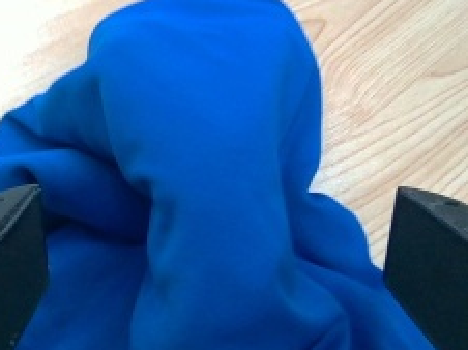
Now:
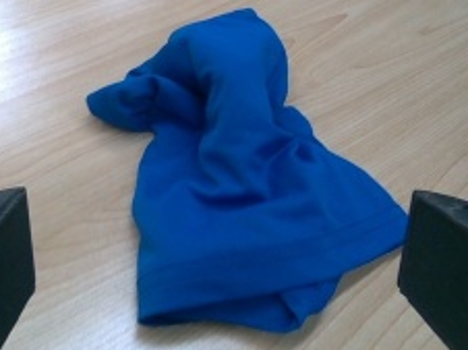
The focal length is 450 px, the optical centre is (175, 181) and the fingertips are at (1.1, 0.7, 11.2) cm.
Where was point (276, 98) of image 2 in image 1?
[297, 180]
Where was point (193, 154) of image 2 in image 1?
[122, 315]
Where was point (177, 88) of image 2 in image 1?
[83, 171]
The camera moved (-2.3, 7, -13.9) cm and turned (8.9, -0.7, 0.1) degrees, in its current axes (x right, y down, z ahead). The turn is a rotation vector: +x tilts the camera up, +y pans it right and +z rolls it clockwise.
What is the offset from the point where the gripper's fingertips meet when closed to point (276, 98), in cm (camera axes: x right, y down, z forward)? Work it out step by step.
Match in image 1: (297, 180)
Lens distortion: small
Without the rotation = (297, 180) rotated by (-8.9, 0.7, -0.1) degrees = (304, 250)
Parallax in y = 250 - 98 = 152 px
Pixels from centre = 250 - 181 = 69 px
Depth = (focal length · move down - pixels from centre · move ahead) / parallax = (450 · 7 - 69 · (-13.9)) / 152 = (3150 - (-959.1)) / 152 = 4109.1 / 152 = 27.0 cm
Right of the camera = (x - centre x) · depth / focal length = (276 - 175) · 27.0 / 450 = 6.1 cm
Down from the camera = (y - centre y) · depth / focal length = (98 - 181) · 27.0 / 450 = -5.0 cm
From the fingertips = (right, down, depth) - fingertips = (6.1, -5.0, 27.0) - (1.1, 0.7, 11.2) = (5.0, -5.7, 15.8) cm
Between the fingers? no
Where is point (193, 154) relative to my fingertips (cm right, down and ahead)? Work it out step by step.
Match in image 1: (122, 315)
Lens distortion: small
Without the rotation = (122, 315) rotated by (-8.9, 0.7, -0.1) degrees = (125, 395)
Parallax in y = 395 - 154 = 241 px
Pixels from centre = 395 - 181 = 214 px
Depth = (focal length · move down - pixels from centre · move ahead) / parallax = (450 · 7 - 214 · (-13.9)) / 241 = (3150 - (-2974.6)) / 241 = 6124.6 / 241 = 25.4 cm
Right of the camera = (x - centre x) · depth / focal length = (193 - 175) · 25.4 / 450 = 1.0 cm
Down from the camera = (y - centre y) · depth / focal length = (154 - 181) · 25.4 / 450 = -1.5 cm
From the fingertips = (right, down, depth) - fingertips = (1.0, -1.5, 25.4) - (1.1, 0.7, 11.2) = (-0.1, -2.2, 14.2) cm
Between the fingers? no
